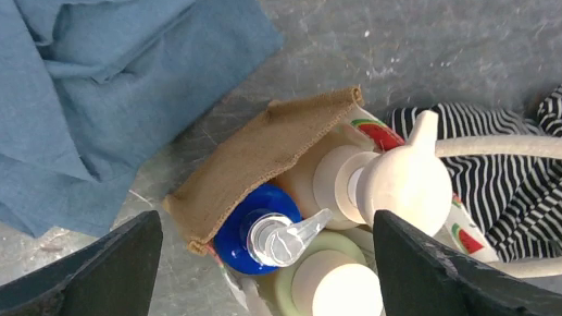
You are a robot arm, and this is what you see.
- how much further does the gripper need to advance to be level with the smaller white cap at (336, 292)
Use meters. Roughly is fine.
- Something like 0.02 meters.
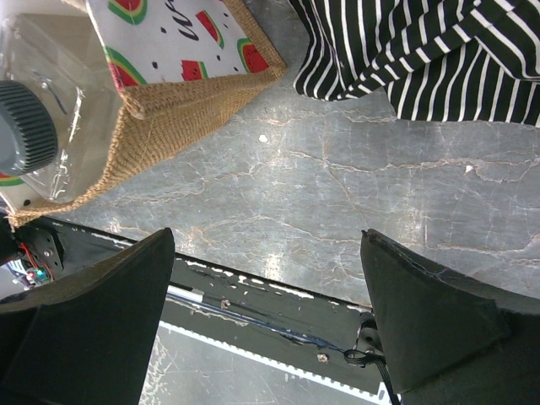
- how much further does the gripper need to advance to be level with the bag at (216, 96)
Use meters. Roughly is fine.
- Something like 0.08 meters.
